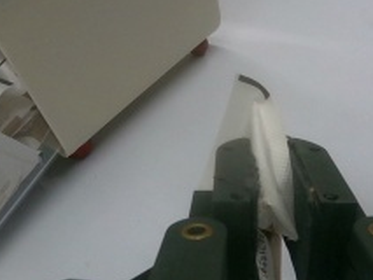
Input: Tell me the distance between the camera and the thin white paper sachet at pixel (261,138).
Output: 4 inches
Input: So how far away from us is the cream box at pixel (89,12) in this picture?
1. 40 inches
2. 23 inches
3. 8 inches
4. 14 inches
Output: 3
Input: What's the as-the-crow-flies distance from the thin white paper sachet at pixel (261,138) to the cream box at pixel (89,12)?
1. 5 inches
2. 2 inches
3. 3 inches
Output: 1
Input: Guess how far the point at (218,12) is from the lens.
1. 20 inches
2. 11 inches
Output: 2
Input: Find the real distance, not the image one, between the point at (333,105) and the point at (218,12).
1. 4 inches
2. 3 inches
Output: 1
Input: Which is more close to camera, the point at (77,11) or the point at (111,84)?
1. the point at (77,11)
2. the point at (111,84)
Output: 1
